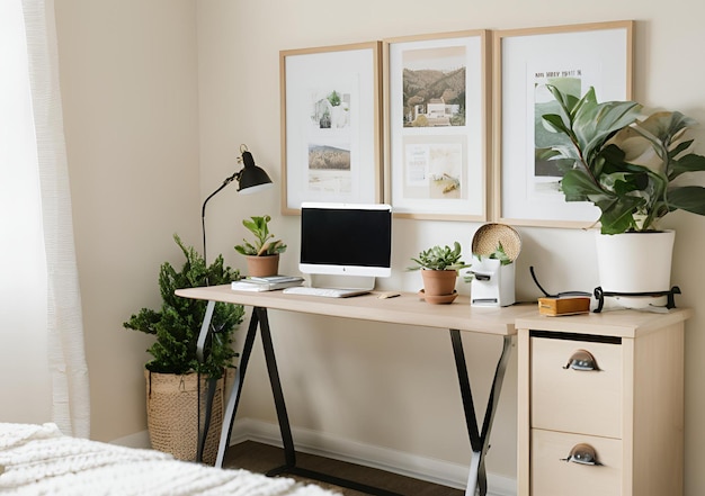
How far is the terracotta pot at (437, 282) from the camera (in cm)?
306.2
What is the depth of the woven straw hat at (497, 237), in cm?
315.2
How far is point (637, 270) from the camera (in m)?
2.740
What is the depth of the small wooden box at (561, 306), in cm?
266.8
